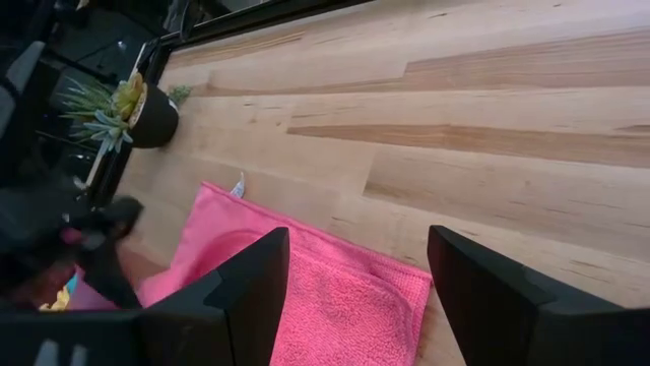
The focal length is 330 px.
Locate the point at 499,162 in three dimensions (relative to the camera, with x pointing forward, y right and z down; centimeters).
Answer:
(20.2, 10.4, -1.4)

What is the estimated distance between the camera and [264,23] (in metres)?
0.434

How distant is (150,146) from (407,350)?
18.16 inches

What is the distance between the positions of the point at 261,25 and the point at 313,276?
34.4 centimetres

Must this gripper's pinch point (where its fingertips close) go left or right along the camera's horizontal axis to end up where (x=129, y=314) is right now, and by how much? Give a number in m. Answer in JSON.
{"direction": "left", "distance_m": 0.032}

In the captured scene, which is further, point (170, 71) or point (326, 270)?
point (170, 71)

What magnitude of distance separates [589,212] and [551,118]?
0.058 metres

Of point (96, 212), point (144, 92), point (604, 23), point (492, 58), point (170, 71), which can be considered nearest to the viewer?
point (604, 23)

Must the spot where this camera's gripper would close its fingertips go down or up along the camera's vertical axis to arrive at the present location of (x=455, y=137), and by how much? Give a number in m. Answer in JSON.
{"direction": "up", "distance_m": 0.050}

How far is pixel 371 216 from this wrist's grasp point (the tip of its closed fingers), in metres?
0.139

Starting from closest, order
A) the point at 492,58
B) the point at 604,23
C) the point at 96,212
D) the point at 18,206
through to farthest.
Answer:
the point at 604,23 → the point at 492,58 → the point at 18,206 → the point at 96,212

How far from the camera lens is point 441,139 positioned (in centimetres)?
23.0

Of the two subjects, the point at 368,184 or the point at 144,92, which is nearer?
the point at 368,184

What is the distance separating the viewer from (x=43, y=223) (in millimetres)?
260

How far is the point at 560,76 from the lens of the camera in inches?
7.66

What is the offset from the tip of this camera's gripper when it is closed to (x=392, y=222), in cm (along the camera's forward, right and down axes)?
(12.5, 3.4, 0.8)

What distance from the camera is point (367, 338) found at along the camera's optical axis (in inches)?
8.53

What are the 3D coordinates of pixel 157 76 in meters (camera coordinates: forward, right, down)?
(0.618, -0.326, -0.204)

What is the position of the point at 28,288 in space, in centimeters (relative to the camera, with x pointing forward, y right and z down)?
(25.8, -23.8, 8.2)

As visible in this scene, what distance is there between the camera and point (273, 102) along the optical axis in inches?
14.49

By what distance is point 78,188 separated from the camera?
306 mm

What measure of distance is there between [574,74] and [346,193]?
166 millimetres

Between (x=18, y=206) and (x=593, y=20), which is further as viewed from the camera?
(x=18, y=206)

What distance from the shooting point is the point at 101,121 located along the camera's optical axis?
0.441 meters

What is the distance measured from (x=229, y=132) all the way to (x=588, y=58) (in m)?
0.351

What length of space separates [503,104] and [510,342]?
18.4 centimetres

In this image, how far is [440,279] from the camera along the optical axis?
95 millimetres
